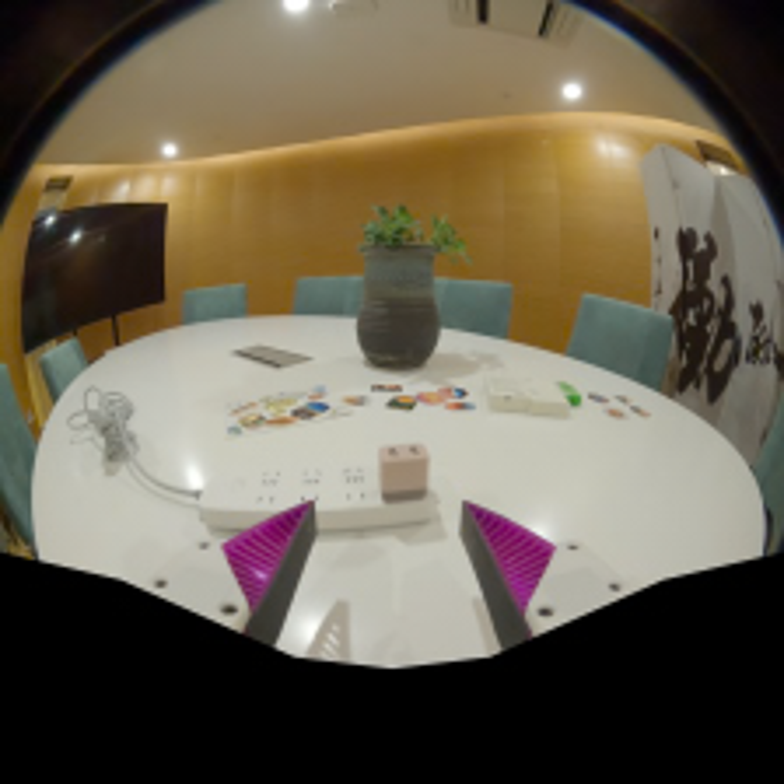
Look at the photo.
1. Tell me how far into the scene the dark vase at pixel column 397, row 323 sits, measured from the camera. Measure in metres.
Approximately 0.651 metres.
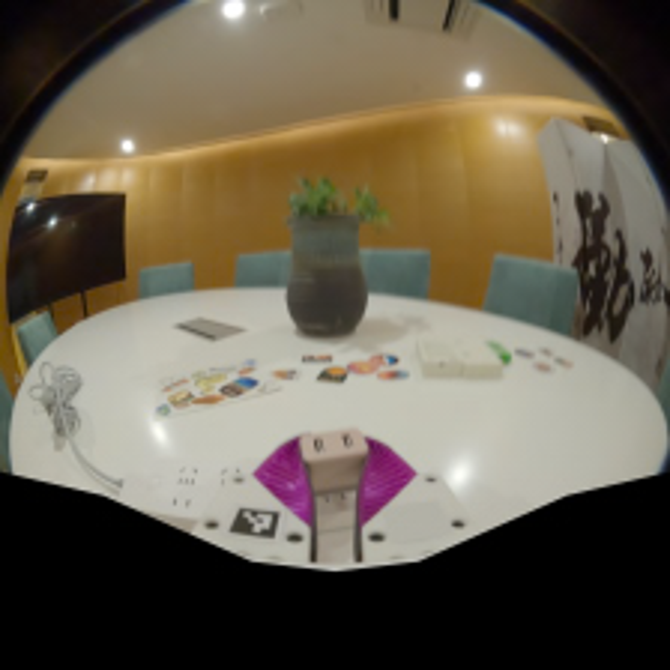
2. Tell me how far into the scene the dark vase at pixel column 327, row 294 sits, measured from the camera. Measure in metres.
Approximately 0.565 metres.
